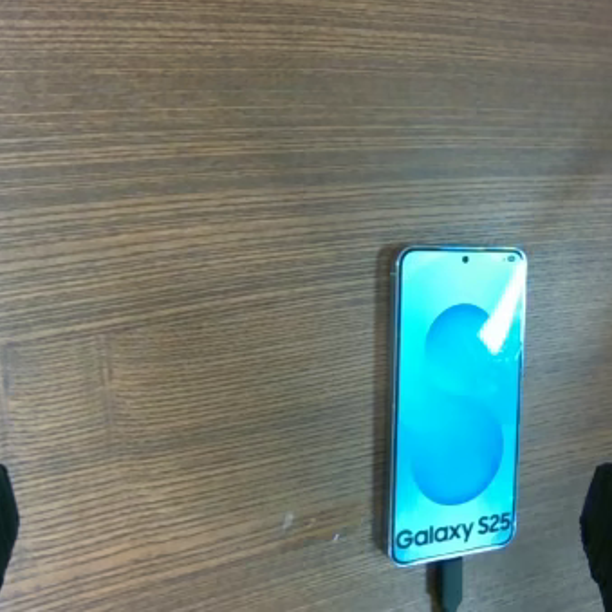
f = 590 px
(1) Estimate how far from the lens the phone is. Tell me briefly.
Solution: The distance from the camera to the phone is 267 millimetres.
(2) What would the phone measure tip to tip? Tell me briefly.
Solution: The length of the phone is about 143 millimetres.
